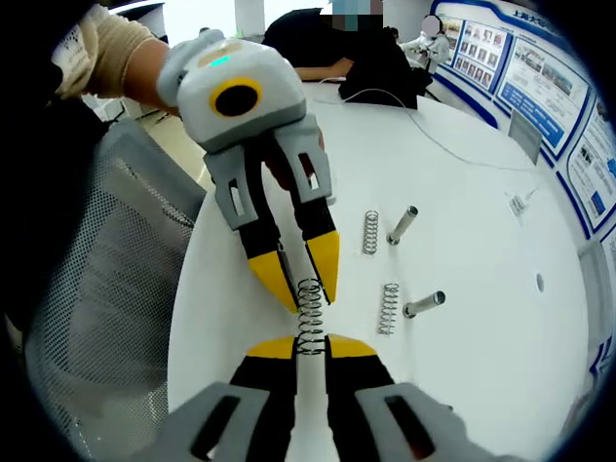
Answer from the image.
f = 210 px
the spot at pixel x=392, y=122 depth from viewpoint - 39.0 cm
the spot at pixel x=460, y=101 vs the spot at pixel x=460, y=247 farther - The spot at pixel x=460, y=101
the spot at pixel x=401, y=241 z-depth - 22.7 cm
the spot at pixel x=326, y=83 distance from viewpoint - 52.0 cm
